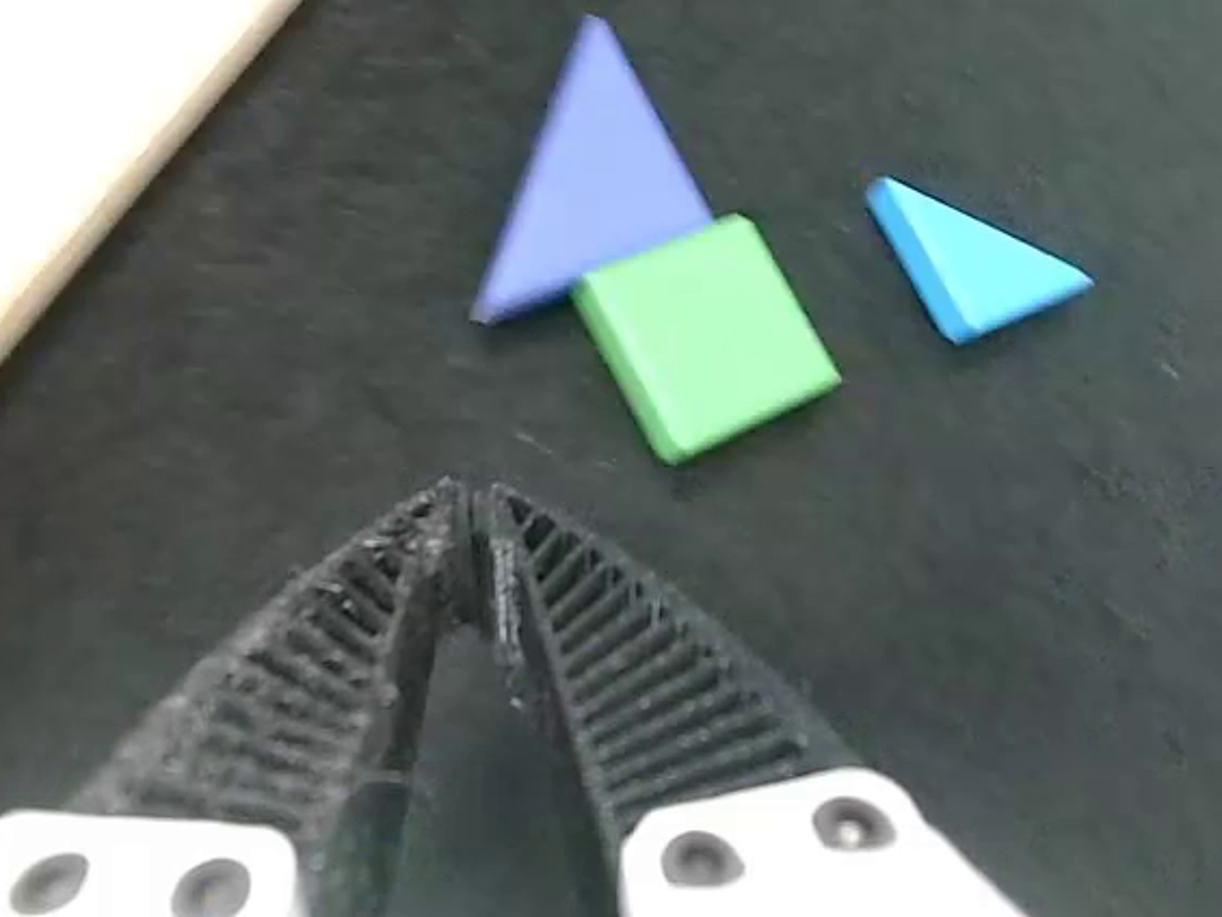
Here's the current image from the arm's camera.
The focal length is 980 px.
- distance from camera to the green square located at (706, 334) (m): 0.172
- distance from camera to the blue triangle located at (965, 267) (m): 0.194
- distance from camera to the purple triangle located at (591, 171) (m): 0.178
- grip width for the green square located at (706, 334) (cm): 3.7
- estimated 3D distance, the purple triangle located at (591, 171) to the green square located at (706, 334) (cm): 3.6
